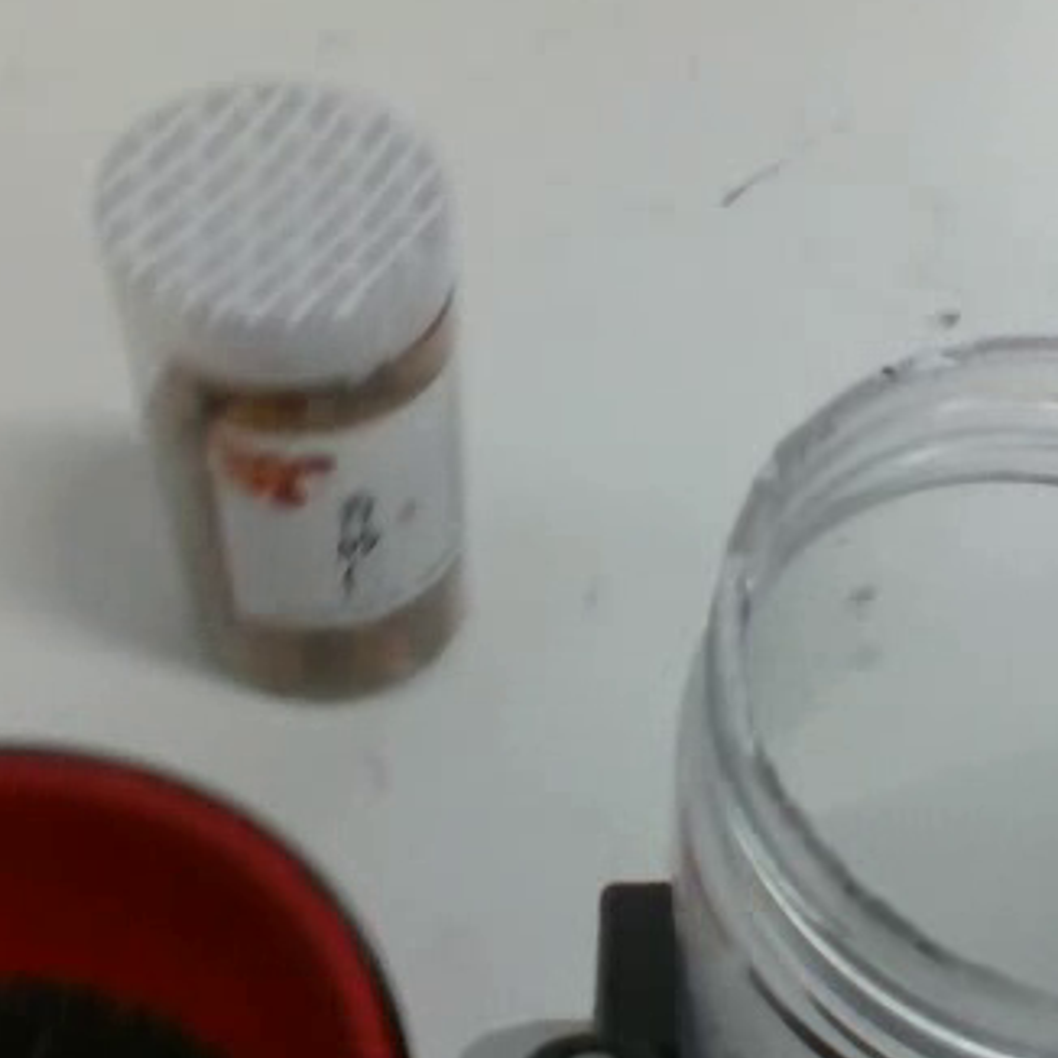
**Question:** Before I go further, how long is the jar at (x=270, y=219)?
A: 8.6 cm
B: 12.9 cm
**Answer:** B

**Question:** How wide must the gripper open to fit around the jar at (x=270, y=219)?
A: 6.0 cm
B: 3.0 cm
**Answer:** A

**Question:** Estimate the distance from the camera to the jar at (x=270, y=219).
A: 23.3 cm
B: 35.5 cm
**Answer:** B

